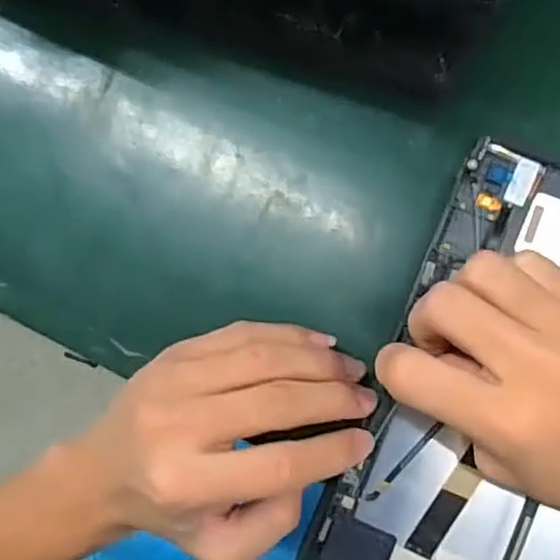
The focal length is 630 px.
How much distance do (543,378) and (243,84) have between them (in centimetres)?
22.0

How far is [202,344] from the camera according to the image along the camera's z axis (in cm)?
29.5

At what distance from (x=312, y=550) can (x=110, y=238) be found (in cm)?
19.9

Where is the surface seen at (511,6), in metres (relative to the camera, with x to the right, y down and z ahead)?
(0.124, -0.146, 0.326)

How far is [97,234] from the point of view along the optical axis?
14.31 inches

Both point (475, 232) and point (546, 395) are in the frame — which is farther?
point (475, 232)

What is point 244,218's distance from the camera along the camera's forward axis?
1.159 ft

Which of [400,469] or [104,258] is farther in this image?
[104,258]

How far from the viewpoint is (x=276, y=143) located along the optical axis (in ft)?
1.127

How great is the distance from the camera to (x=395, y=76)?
0.322 metres

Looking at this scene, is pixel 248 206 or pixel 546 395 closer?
pixel 546 395

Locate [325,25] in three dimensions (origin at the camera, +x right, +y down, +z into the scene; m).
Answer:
(0.024, -0.132, 0.323)

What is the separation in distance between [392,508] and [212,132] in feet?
0.722

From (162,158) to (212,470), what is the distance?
18.1 centimetres

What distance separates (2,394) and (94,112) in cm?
89.1

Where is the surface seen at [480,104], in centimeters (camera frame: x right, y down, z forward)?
(11.0, -9.5, 33.3)

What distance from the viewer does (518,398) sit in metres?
0.229

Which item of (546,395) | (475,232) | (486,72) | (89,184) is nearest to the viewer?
(546,395)

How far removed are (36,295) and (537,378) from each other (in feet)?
0.885

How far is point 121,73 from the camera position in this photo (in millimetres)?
364

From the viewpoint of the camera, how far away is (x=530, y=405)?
0.748 feet

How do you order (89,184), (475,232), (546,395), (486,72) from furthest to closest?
(89,184)
(486,72)
(475,232)
(546,395)

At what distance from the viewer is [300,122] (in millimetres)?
339
